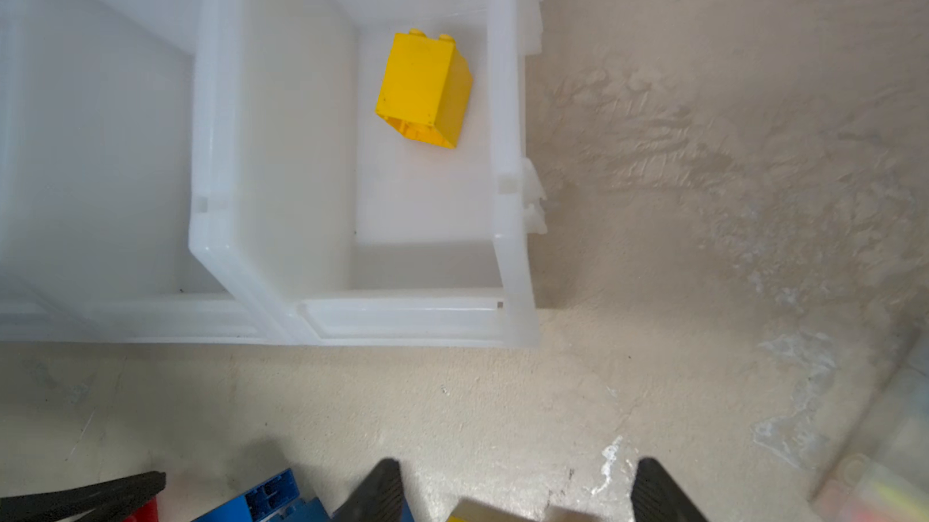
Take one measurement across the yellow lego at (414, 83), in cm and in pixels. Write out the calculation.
True size ≈ 4.2 cm
Opposite edges: (384, 75), (468, 97)
Apparent size = sqrt((468 - 384)^2 + (97 - 75)^2) = 87 px
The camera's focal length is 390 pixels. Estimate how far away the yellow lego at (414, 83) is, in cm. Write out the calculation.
Distance from the camera = focal length * true size / apparent size = 390 * 4.2 / 87 = 18.8 cm
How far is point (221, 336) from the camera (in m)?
0.20
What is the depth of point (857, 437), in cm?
17.0
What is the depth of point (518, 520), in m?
0.20
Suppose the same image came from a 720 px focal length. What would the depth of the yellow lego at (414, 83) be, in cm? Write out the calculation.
Distance from the camera = focal length * true size / apparent size = 720 * 4.2 / 87 = 34.8 cm
